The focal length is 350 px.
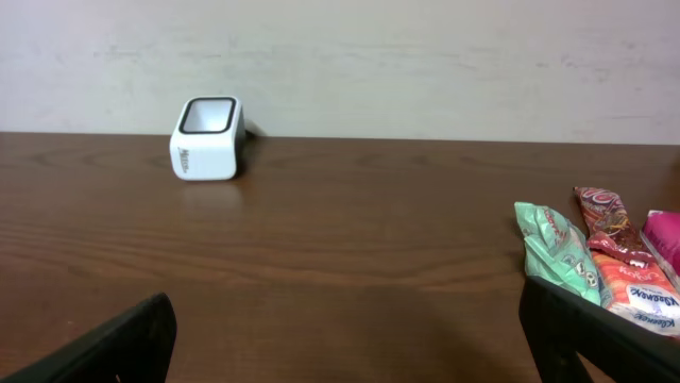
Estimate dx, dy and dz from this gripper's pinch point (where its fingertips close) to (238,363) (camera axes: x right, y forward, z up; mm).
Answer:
(-73, 160, -94)

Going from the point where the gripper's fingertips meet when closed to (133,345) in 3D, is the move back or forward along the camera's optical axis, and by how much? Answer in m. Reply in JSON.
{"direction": "back", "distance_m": 0.017}

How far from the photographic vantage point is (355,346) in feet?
0.879

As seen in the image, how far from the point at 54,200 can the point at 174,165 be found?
155 mm

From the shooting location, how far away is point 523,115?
1.845ft

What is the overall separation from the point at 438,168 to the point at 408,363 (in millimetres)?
323

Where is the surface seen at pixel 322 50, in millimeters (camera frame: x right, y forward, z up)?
(-22, 528, 214)

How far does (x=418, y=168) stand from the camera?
51.7 centimetres

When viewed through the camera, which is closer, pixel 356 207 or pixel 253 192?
pixel 356 207

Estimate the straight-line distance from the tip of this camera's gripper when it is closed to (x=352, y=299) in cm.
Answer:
22.2

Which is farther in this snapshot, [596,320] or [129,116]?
[129,116]

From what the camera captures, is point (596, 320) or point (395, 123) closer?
point (596, 320)

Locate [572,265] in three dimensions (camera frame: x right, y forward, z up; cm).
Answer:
(19.5, 28.4, -6.3)

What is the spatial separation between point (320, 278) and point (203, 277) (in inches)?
4.42

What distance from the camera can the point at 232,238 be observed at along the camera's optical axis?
37.8 cm

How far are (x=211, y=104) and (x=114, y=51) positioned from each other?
0.207m

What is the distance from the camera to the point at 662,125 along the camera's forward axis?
1.820 feet

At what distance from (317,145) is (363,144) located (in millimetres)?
80

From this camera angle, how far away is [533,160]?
542 millimetres

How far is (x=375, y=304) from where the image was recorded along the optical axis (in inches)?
11.86

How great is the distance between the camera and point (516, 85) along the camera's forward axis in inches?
21.18

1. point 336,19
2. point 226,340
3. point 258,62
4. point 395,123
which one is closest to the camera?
point 226,340

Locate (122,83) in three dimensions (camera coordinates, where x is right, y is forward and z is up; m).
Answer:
(-0.362, 0.577, 0.180)

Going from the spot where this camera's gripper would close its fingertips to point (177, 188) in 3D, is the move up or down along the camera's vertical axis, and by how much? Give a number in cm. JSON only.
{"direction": "up", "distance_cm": 3.6}

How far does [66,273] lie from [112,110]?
1.234 feet

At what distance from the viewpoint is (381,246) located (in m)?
0.368

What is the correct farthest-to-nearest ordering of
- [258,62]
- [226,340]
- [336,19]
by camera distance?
[258,62] > [336,19] > [226,340]
